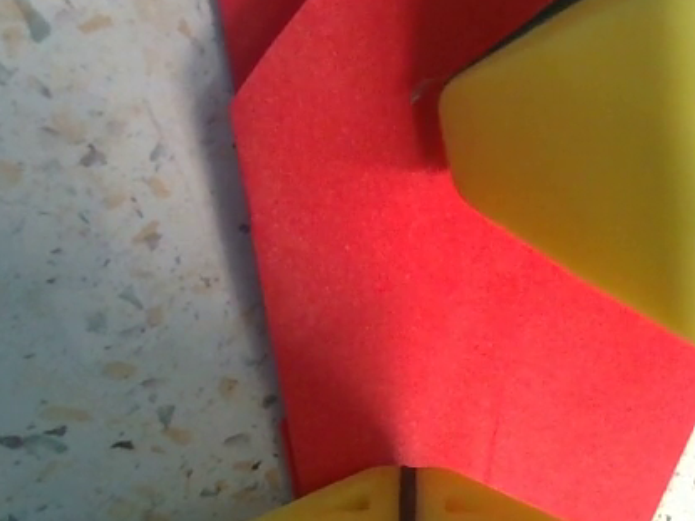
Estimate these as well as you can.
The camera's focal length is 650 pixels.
The actual distance between point (x=585, y=361) and the sheet at pixel (x=416, y=300) is close to 3.9cm.
The photo places the sheet at pixel (x=416, y=300) at a depth of 9.1cm.
Between point (x=585, y=361) and point (x=277, y=449), the one lying at greater depth is point (x=585, y=361).
